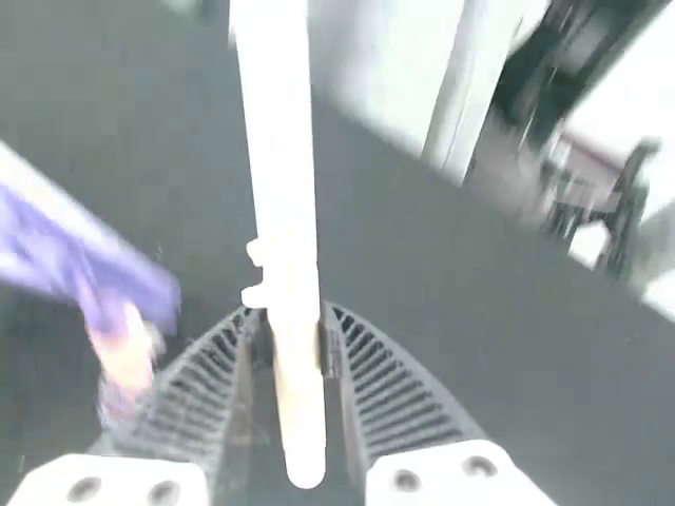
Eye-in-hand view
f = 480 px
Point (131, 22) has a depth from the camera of 470 millimetres.
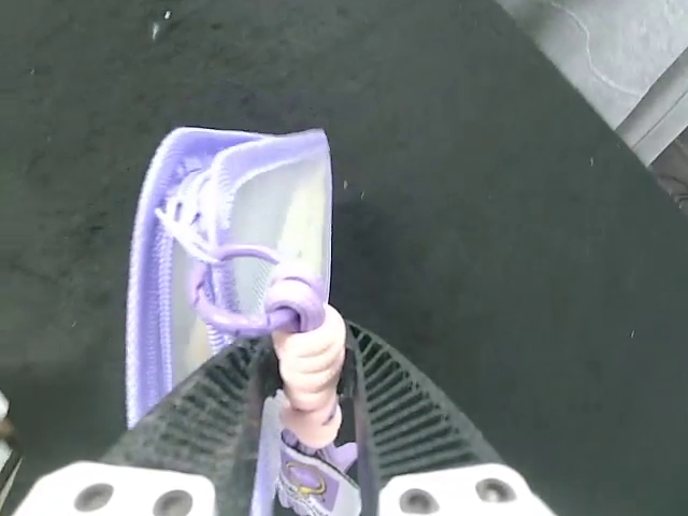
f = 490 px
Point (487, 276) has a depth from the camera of 368 millimetres.
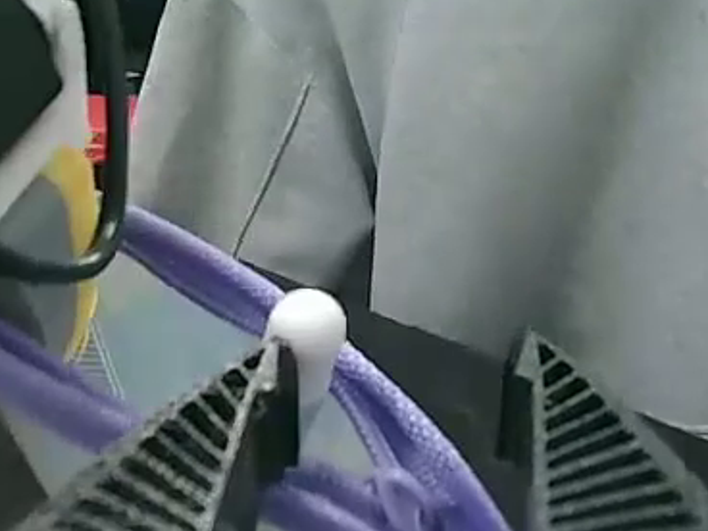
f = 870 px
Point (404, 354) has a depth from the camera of 494 millimetres.
